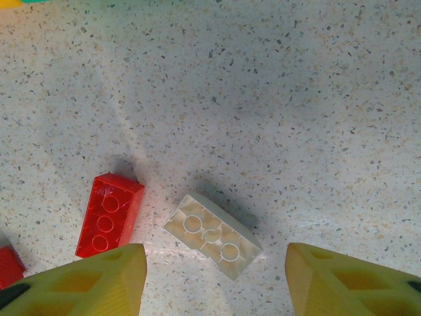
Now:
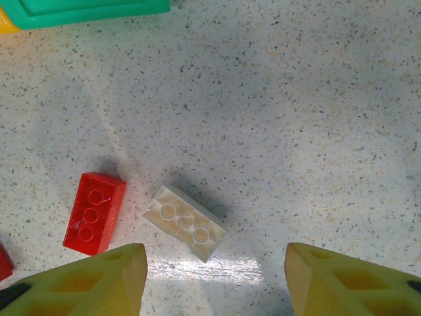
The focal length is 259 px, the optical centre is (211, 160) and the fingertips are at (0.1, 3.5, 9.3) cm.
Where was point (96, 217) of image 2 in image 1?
[111, 226]
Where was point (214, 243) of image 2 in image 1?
[244, 260]
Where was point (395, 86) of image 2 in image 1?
out of view
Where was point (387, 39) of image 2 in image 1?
out of view
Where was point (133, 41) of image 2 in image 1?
[153, 19]
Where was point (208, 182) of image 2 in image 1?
[238, 189]
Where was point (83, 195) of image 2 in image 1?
[97, 201]
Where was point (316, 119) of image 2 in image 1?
[372, 119]
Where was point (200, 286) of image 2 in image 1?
[225, 301]
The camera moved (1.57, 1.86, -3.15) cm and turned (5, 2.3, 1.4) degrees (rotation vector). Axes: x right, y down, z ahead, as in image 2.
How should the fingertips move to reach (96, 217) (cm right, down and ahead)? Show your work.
Same point in image 1: (111, 226)
Lens distortion: small
With the camera's turn undone = (111, 226) rotated by (-5, -2.3, -1.4) degrees = (98, 255)
Disparity in y = 255 - 217 = 38 px
Pixels from centre = 255 - 160 = 95 px
Depth = (focal length * move down - pixels from centre * move ahead) / disparity = (259 * 1.86 - 95 * (-3.15)) / 38 = (481.74 - (-299.25)) / 38 = 780.99 / 38 = 20.6 cm
Right of the camera = (x - centre x) * depth / focal length = (96 - 211) * 20.6 / 259 = -9.1 cm
Down from the camera = (y - centre y) * depth / focal length = (217 - 160) * 20.6 / 259 = 4.5 cm
From the fingertips = (right, down, depth) - fingertips = (-9.1, 4.5, 20.6) - (0.1, 3.5, 9.3) = (-9.2, 1.0, 11.3) cm
Is that point where the fingertips would close? no
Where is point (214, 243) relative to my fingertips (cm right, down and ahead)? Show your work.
Same point in image 1: (244, 260)
Lens distortion: small
With the camera's turn undone = (244, 260) rotated by (-5, -2.3, -1.4) degrees = (237, 286)
Disparity in y = 286 - 243 = 43 px
Pixels from centre = 286 - 160 = 126 px
Depth = (focal length * move down - pixels from centre * move ahead) / disparity = (259 * 1.86 - 126 * (-3.15)) / 43 = (481.74 - (-396.9)) / 43 = 878.64 / 43 = 20.4 cm
Right of the camera = (x - centre x) * depth / focal length = (214 - 211) * 20.4 / 259 = 0.2 cm
Down from the camera = (y - centre y) * depth / focal length = (243 - 160) * 20.4 / 259 = 6.5 cm
From the fingertips = (right, down, depth) - fingertips = (0.2, 6.5, 20.4) - (0.1, 3.5, 9.3) = (0.1, 3.0, 11.1) cm
Is that point where the fingertips would close? no
